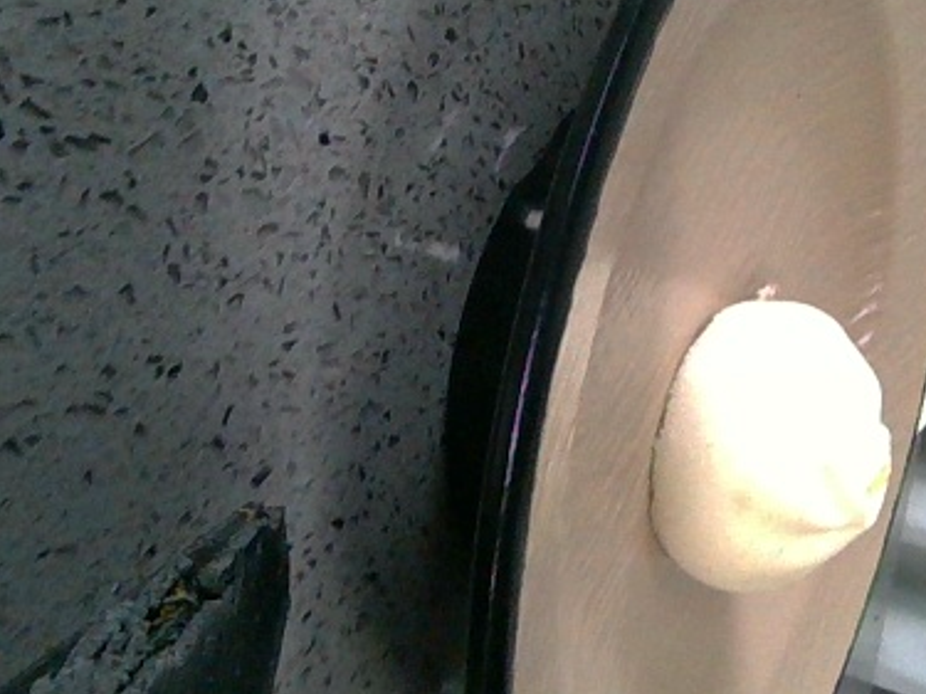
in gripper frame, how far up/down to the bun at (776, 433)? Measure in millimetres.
Move the gripper 34 millimetres down.

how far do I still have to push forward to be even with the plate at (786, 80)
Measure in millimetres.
It's 121 millimetres.

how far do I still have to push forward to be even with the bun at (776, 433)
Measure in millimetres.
It's 63 millimetres.

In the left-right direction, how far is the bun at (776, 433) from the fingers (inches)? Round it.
1 inch to the right, roughly.

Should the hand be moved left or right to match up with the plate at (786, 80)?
Right, I think.

